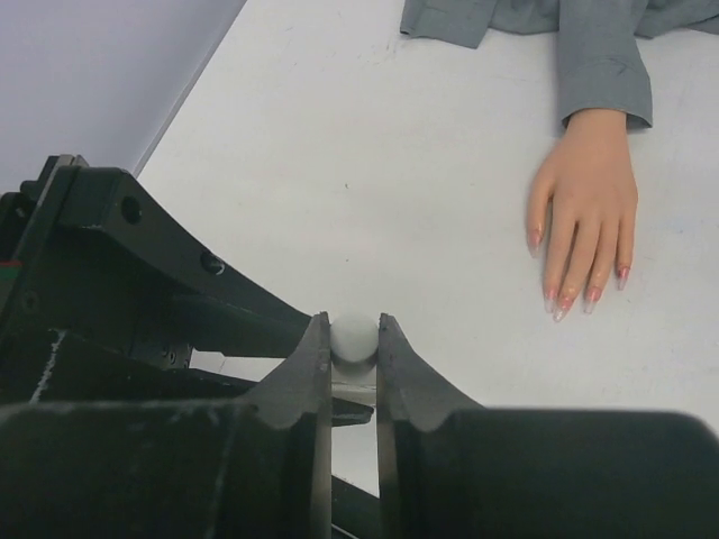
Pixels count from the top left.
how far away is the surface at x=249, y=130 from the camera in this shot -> Approx. 21.8 in
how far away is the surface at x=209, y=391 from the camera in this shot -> Approx. 5.2 in
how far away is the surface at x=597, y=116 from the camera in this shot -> Approx. 15.2 in
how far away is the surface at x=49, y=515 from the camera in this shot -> Approx. 1.2 in
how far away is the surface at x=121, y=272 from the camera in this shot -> Approx. 5.0 in
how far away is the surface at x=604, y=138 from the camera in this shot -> Approx. 15.0 in
